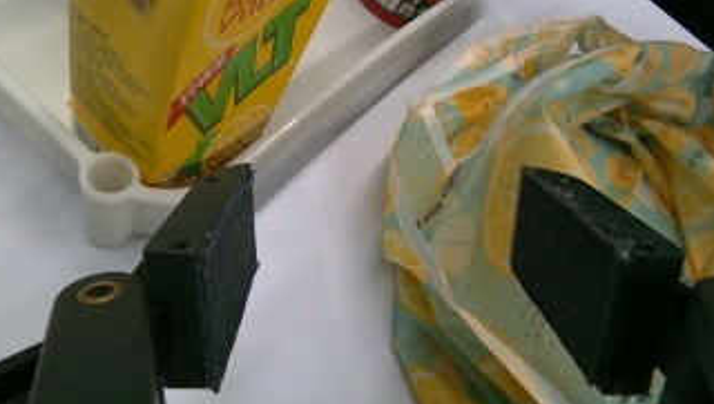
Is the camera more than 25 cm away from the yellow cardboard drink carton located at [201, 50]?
Nope

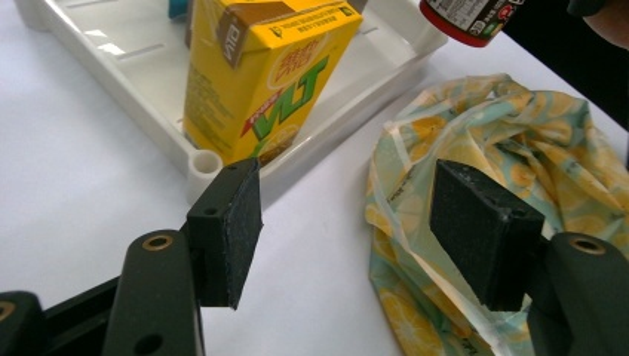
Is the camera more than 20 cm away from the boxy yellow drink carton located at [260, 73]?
Nope

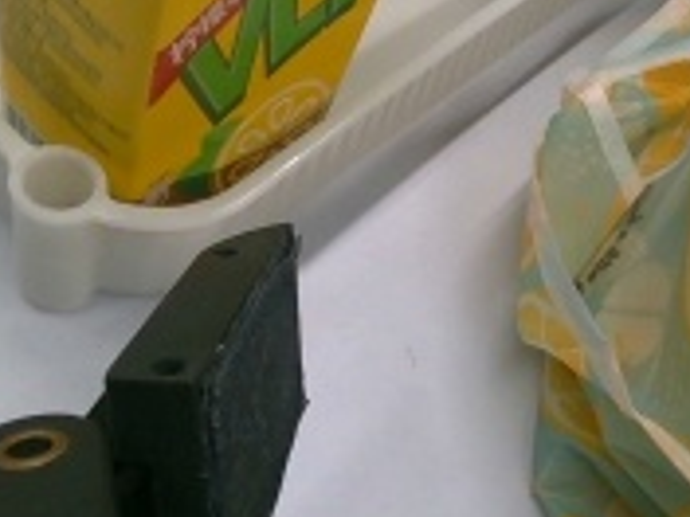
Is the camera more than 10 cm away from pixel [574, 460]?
Yep

